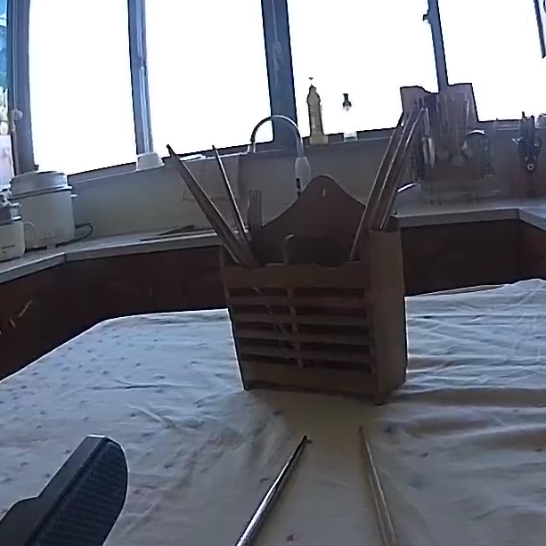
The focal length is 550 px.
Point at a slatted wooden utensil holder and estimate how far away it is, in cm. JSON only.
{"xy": [317, 323], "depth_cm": 44.9}
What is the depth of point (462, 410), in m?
0.404
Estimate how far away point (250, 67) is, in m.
2.203
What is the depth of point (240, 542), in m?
0.262
